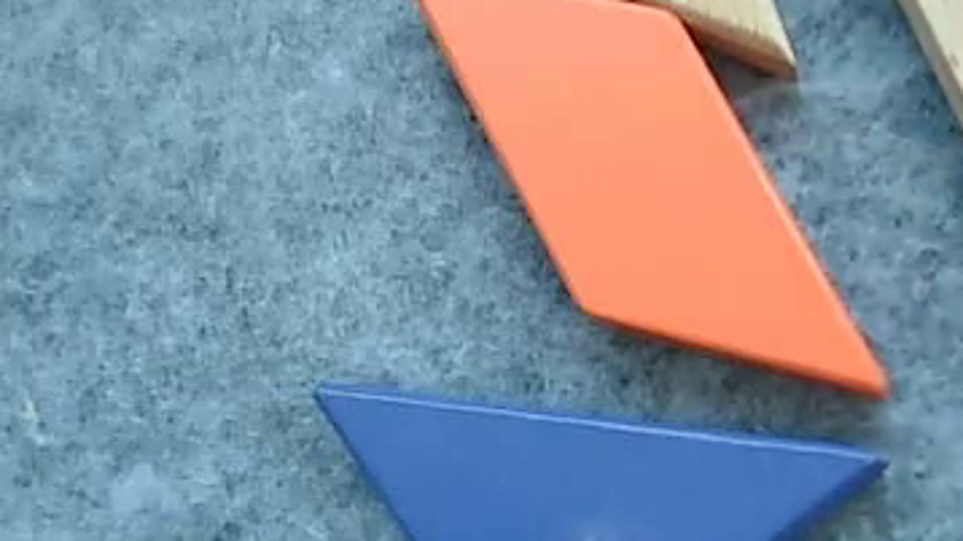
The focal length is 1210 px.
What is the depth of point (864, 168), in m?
0.14
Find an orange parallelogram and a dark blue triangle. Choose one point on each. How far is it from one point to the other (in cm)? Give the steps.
Orange parallelogram: at (671, 235), depth: about 13.4 cm
Dark blue triangle: at (533, 510), depth: about 13.4 cm
Difference across the image: about 3.4 cm
Depth difference = 13.4 - 13.4 = 0.0 cm
Total distance = sqrt(difference across the image^2 + depth difference^2) = sqrt(3.4^2 + 0.0^2) = 3.4 cm
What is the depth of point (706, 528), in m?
0.13
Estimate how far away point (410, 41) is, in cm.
15.2
